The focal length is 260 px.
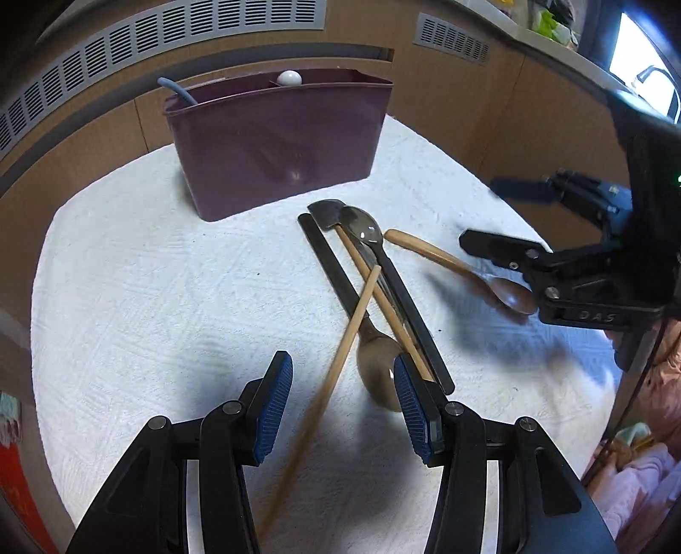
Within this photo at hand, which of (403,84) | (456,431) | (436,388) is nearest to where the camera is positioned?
(456,431)

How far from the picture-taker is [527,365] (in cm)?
15.8

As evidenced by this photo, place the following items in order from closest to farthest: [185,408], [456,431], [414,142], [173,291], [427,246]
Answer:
[456,431] < [185,408] < [173,291] < [427,246] < [414,142]

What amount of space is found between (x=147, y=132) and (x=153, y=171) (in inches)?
3.52

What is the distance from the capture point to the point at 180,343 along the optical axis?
0.142 m

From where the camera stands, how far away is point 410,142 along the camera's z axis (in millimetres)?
320

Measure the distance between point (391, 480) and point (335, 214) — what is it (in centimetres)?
19.7

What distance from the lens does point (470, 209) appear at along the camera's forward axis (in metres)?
0.251

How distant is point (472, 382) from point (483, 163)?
0.797 m

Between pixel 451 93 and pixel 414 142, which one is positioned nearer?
pixel 414 142

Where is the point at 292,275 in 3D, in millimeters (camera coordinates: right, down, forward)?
(-34, -8, 179)

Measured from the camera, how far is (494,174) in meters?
0.667

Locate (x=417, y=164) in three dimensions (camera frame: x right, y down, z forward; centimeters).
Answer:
(9.3, -15.1, 28.6)

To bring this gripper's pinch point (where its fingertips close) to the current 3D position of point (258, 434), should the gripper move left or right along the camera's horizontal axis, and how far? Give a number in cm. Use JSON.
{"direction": "left", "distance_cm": 2.5}

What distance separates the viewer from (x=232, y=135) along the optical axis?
0.147 m

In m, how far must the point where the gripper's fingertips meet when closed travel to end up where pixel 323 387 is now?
0.025

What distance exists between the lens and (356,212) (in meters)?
0.216

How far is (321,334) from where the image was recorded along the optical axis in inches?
6.25

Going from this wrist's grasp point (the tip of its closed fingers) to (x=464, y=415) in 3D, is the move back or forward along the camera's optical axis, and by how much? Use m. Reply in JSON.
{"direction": "back", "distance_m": 0.060}

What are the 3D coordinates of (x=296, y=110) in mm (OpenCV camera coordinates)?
(-33, -127, 155)

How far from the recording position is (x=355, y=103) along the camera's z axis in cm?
17.1

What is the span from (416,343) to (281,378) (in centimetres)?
9.4

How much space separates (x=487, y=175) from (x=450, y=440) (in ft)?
2.843

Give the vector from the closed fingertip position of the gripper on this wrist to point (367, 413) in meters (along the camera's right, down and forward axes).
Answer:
(0.015, 0.036, 0.005)

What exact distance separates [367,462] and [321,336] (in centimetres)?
8.0

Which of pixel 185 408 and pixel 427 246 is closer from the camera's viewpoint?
pixel 185 408

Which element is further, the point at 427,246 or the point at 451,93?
the point at 451,93
